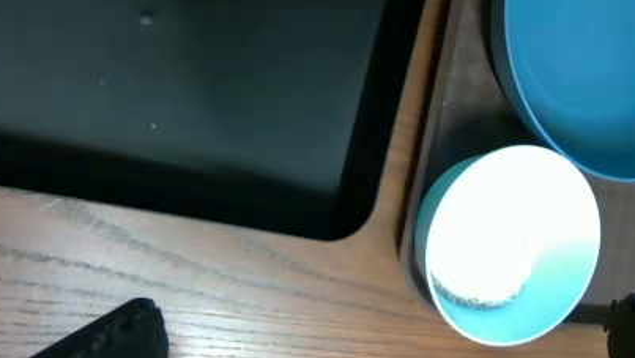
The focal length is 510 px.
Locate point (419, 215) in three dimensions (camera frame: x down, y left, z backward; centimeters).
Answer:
(2.2, -6.3, -31.0)

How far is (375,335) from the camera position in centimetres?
32.7

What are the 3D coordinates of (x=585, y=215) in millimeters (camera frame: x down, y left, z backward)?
(23, -165, -299)

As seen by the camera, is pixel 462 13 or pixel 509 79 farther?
pixel 462 13

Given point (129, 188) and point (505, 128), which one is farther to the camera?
point (505, 128)

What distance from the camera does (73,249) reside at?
28.3 cm

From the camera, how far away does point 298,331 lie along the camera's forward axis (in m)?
0.316

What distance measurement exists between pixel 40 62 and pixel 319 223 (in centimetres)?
16.6

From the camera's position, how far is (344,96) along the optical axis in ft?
0.987

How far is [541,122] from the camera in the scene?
32.5 cm

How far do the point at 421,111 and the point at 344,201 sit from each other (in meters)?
0.074

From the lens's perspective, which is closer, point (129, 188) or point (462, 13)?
point (129, 188)

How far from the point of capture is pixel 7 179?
268mm

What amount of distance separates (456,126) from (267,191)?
125mm

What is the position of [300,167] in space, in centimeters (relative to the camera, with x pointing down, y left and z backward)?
(-0.7, 0.9, -30.2)

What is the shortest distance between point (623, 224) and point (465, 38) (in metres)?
0.189

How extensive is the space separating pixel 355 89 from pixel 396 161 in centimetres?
5.1

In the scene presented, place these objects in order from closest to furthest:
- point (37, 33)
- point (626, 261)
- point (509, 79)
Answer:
point (37, 33), point (509, 79), point (626, 261)

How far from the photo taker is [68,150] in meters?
0.276

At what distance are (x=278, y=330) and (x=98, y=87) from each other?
0.546 feet

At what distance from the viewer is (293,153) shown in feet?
0.983

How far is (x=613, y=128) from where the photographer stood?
1.100 feet

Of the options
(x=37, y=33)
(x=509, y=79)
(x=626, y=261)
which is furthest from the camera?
(x=626, y=261)
